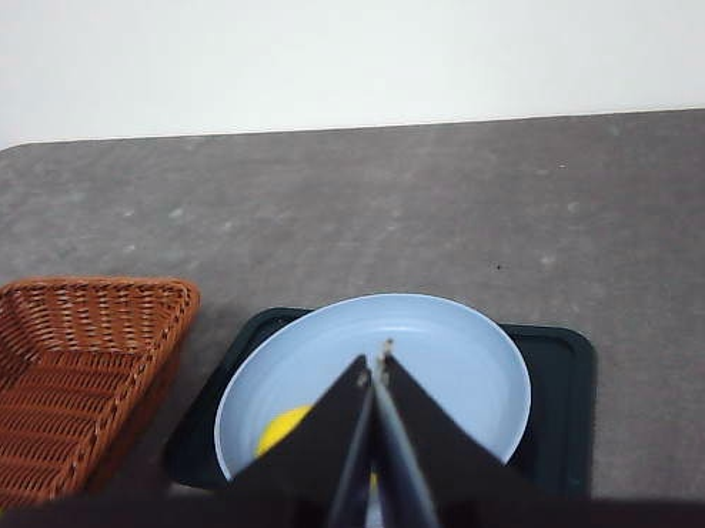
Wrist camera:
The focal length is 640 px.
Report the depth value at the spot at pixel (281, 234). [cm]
64.0 cm
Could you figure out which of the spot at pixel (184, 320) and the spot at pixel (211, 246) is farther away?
the spot at pixel (211, 246)
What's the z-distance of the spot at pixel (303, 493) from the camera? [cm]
8.0 cm
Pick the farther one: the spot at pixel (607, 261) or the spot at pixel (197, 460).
the spot at pixel (607, 261)
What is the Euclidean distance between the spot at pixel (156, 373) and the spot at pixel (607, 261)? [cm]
35.1 cm
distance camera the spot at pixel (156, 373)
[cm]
43.6 cm
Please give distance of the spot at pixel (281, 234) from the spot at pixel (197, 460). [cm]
26.5 cm
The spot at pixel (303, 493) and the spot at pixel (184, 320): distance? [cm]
39.8 cm
